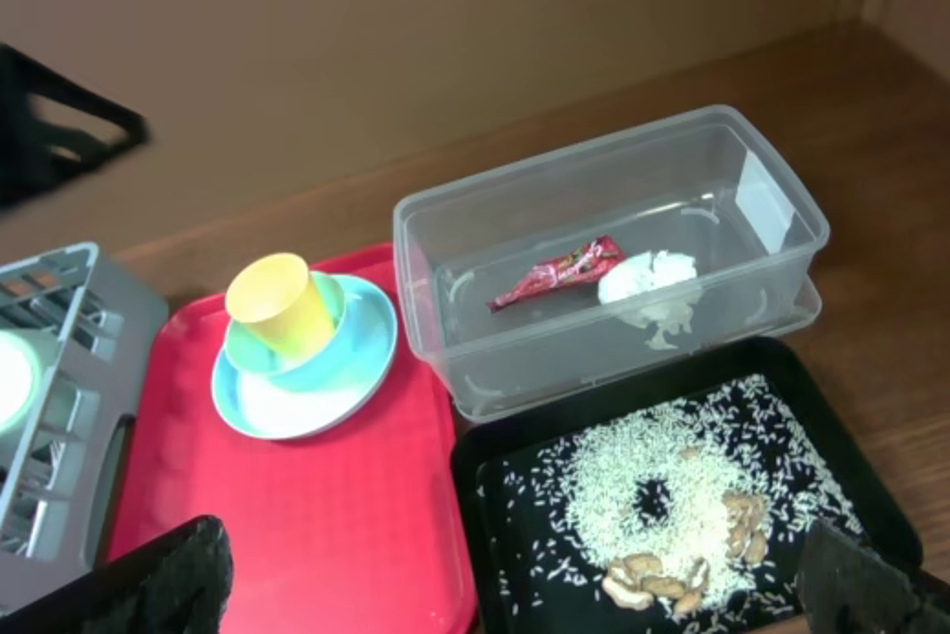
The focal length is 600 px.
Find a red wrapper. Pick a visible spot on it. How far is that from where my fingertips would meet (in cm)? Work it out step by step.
Where the fingertips would meet: pixel (513, 547), depth ≈ 9.5 cm
Red wrapper: pixel (582, 266), depth ≈ 55.2 cm
Ahead = object depth − fingertip depth = 55.2 − 9.5 = 45.7 cm
Right of the fingertips ≈ 6.4 cm
Down from the fingertips ≈ -9.2 cm
Total distance = √(ahead² + right² + down²) = √(45.7² + 6.4² + (-9.2)²) = 47.1 cm
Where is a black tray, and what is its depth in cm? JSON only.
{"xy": [590, 623], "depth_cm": 39.2}
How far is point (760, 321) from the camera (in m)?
0.48
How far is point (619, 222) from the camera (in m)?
0.59
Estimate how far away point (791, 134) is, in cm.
62.6
